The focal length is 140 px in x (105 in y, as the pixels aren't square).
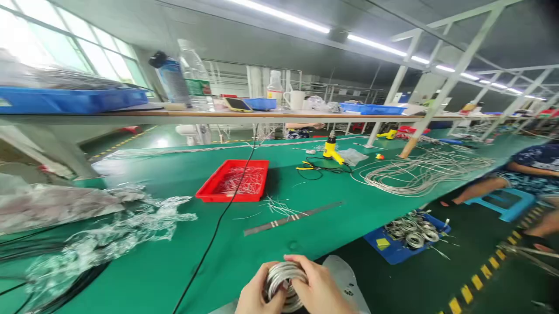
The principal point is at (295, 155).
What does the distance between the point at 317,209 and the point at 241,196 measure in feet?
1.049

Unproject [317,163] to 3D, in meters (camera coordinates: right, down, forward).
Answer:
(0.150, 0.070, 0.979)

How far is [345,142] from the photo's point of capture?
1553 millimetres

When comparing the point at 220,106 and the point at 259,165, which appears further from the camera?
the point at 259,165

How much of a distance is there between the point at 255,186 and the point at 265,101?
0.512 m

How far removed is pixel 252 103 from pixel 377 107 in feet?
2.247

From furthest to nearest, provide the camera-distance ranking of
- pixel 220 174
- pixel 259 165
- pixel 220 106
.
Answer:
pixel 259 165 > pixel 220 174 > pixel 220 106

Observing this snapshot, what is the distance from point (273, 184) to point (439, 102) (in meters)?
1.252

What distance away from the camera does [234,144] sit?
53.16 inches

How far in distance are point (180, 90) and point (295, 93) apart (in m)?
0.506

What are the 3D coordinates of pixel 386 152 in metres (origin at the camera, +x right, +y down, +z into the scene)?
(0.872, -0.047, 1.357)

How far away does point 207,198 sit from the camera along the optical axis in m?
0.548

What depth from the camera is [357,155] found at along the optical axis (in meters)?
1.173

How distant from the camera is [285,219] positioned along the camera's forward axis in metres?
0.517

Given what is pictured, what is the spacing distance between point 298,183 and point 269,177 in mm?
181

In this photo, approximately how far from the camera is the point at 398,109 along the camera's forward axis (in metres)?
0.844

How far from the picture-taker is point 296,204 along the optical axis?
0.589 m

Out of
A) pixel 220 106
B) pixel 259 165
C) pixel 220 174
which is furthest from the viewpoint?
pixel 259 165

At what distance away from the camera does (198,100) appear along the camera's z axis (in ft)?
1.386

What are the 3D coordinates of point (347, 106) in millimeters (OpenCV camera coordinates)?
(310, -398, 853)

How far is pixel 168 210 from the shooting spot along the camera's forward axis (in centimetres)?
50.8

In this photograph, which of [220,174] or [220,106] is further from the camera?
[220,174]
